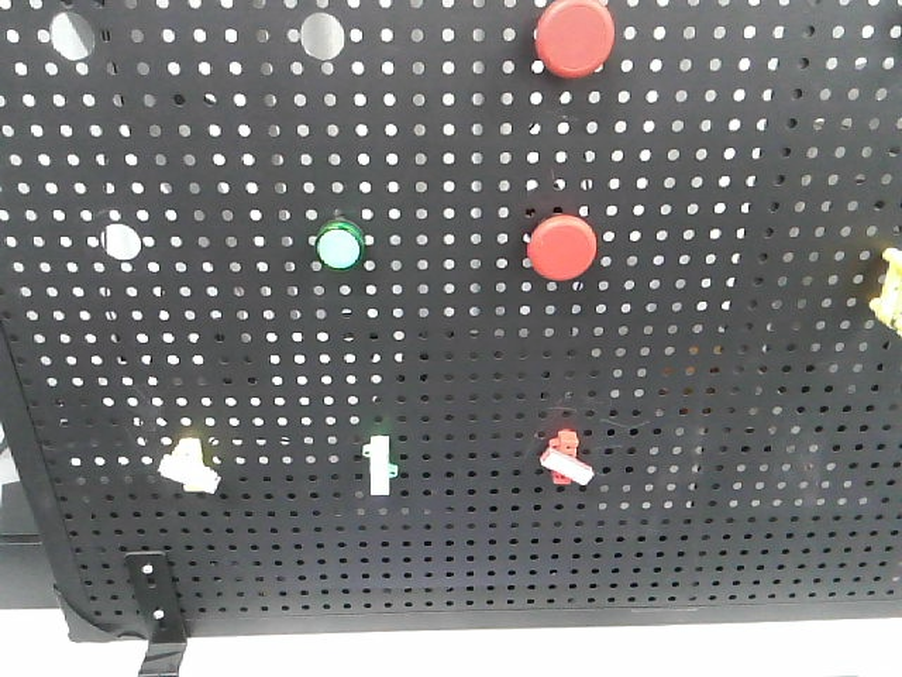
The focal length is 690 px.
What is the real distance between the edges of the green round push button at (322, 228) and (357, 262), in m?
0.028
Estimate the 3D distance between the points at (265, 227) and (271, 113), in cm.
6.4
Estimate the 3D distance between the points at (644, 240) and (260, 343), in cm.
24.3
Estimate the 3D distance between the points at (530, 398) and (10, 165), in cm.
33.4
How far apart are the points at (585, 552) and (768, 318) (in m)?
0.216
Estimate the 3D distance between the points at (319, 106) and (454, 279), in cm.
12.5
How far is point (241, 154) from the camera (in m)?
0.382
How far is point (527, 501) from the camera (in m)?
0.497
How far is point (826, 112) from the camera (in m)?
0.387
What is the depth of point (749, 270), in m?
0.428
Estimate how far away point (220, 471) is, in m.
0.475
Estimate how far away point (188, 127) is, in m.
0.376
